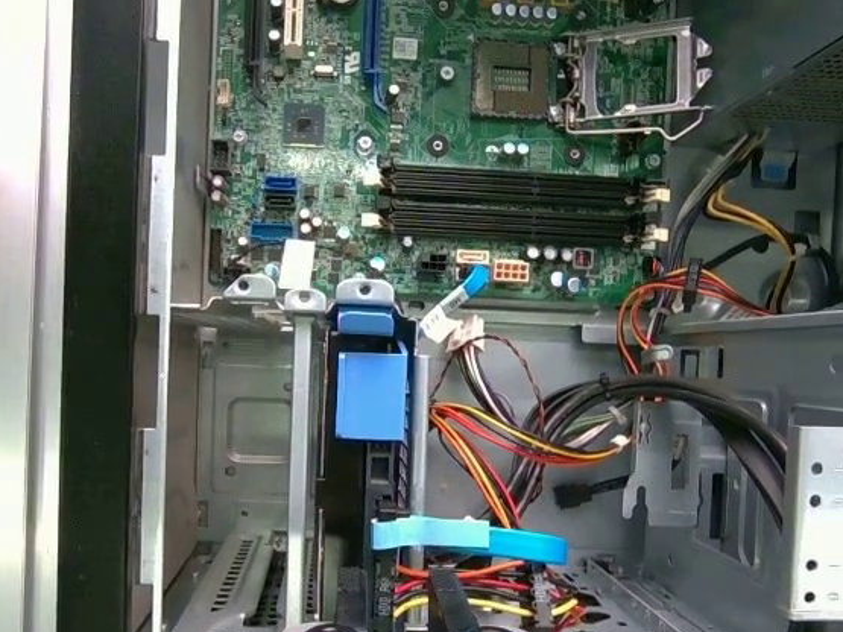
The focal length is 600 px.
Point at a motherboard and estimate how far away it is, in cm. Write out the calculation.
Position in the image: (389, 134)
Opposite edges: (213, 136), (664, 150)
Span in pixels = √((664 − 213)² + (150 − 136)²) = 451 px
Real span ≈ 24.1 cm
Distance = focal length × real span ÷ span in pixels = 600 × 24.1 ÷ 451 = 32.1 cm
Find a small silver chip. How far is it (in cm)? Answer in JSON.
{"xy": [403, 46], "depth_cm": 31.7}
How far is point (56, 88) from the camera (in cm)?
32.6
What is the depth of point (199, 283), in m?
0.30
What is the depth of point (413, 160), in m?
0.32
